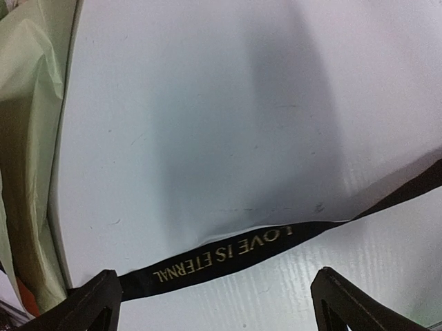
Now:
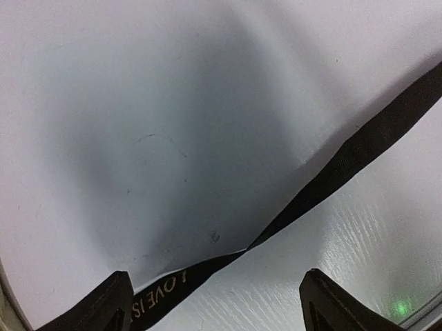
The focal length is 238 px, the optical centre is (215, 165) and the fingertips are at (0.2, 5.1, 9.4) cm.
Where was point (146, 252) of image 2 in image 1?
[250, 206]
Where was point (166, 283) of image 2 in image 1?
[266, 234]
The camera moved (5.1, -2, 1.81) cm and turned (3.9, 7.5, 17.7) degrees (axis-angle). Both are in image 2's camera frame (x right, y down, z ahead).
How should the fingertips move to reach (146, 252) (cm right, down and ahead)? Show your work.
Match in image 1: (250, 206)
Lens distortion: small
Corrected for the turn = (250, 206) rotated by (-3.9, -7.5, -17.7) degrees = (233, 214)
Disparity in x = 233 - 146 = 87 px
Pixels from centre = 233 - 215 = 18 px
Depth = (focal length * move right - pixels from centre * move ahead) / disparity = (238 * 5.1 - 18 * 1.81) / 87 = (1213.8 - 32.58) / 87 = 1181.22 / 87 = 13.6 cm
Right of the camera ≈ -4.3 cm
Down from the camera ≈ 5.4 cm
From the fingertips = (right, down, depth) - fingertips = (-4.3, 5.4, 13.6) - (0.2, 5.1, 9.4) = (-4.5, 0.3, 4.2) cm
Would closing now pinch that exact spot? no
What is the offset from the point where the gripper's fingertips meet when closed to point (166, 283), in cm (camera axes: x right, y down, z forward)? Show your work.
Match in image 1: (266, 234)
Lens distortion: too large to triangulate
Estimated depth ≈ 11.9 cm
Right of the camera ≈ -2.8 cm
Down from the camera ≈ 6.5 cm
From the fingertips = (right, down, depth) - fingertips = (-2.8, 6.5, 11.9) - (0.2, 5.1, 9.4) = (-3.0, 1.4, 2.5) cm
Would closing now pinch that exact spot? no
